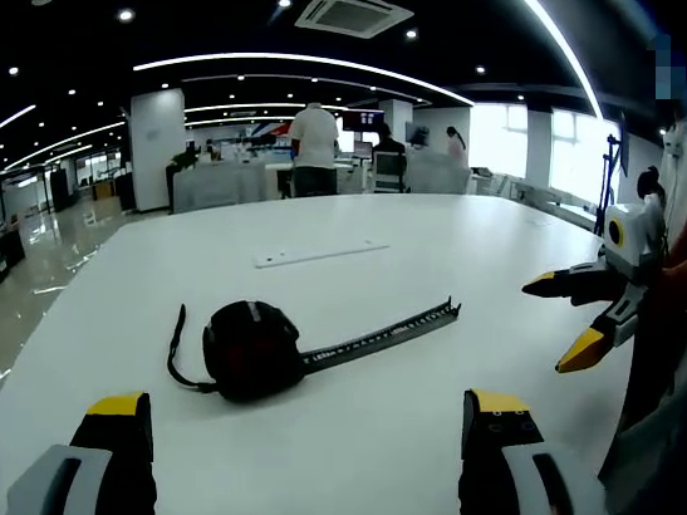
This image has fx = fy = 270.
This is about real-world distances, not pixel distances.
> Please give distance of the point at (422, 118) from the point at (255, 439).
~311.6 inches
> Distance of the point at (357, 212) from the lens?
~34.7 inches
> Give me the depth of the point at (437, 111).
~242.0 inches
